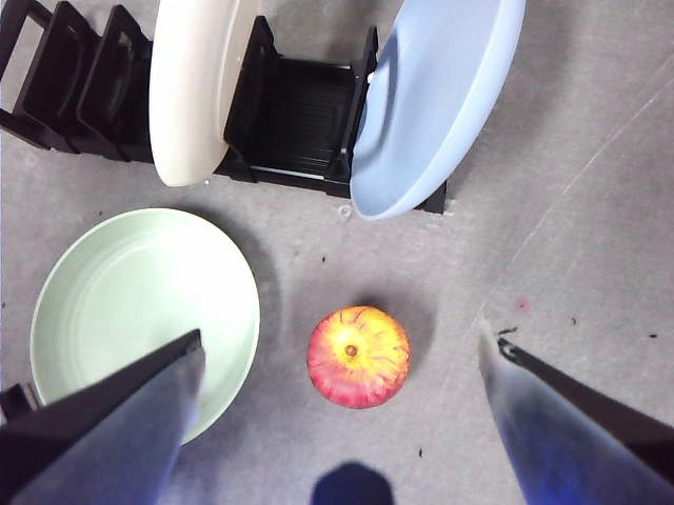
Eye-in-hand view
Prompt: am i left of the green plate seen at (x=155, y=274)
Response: No.

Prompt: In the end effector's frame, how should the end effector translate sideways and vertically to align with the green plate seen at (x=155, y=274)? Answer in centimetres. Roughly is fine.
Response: Left: 16 centimetres; down: 10 centimetres.

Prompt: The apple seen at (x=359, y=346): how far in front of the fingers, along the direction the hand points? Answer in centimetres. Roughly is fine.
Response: 15 centimetres.

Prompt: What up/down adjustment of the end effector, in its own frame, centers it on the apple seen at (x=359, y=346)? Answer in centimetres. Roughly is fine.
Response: Down: 10 centimetres.

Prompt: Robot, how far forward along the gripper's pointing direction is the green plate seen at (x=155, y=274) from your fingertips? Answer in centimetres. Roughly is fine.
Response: 26 centimetres.

